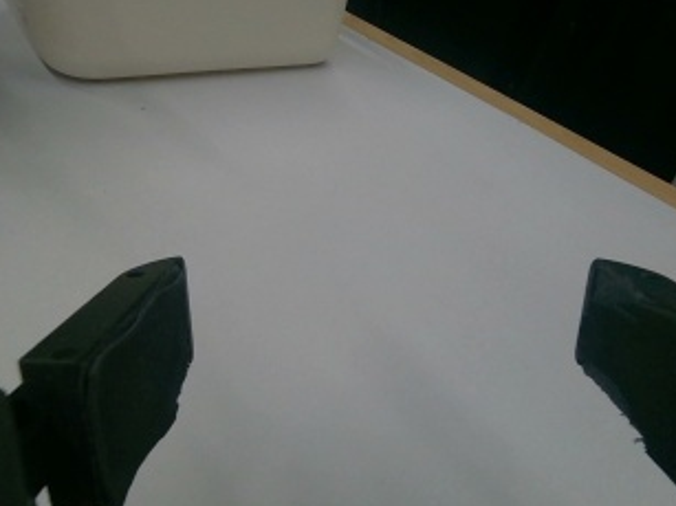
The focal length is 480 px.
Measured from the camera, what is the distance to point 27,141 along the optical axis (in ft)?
0.878

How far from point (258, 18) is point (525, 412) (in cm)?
32.6

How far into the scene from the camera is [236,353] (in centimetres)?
19.1

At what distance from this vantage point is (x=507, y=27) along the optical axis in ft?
4.427

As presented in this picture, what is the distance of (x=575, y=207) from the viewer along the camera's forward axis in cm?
33.5

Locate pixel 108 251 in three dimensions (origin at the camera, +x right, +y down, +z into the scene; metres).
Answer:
(-0.104, 0.000, 0.218)

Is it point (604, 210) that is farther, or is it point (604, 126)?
point (604, 126)

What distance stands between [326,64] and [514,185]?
0.213 m

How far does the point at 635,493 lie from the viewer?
0.180 metres

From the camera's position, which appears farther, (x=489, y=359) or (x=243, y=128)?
(x=243, y=128)

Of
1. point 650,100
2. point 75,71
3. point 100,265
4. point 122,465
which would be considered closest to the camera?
point 122,465

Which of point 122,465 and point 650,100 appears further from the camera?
point 650,100

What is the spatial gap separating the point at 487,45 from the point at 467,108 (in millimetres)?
1126

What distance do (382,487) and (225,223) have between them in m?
0.148

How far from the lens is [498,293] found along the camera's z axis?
0.822ft

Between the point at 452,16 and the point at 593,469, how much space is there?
1.467m

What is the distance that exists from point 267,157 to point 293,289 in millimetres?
115

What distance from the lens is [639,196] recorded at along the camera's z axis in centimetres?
37.1

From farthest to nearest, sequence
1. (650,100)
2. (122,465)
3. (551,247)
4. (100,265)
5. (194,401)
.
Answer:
(650,100) → (551,247) → (100,265) → (194,401) → (122,465)

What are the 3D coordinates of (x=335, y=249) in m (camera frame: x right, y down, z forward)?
(-0.001, -0.002, 0.250)

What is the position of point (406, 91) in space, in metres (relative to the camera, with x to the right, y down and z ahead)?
(0.062, -0.148, 0.435)

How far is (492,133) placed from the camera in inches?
15.91

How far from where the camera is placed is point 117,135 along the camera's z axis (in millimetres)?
291
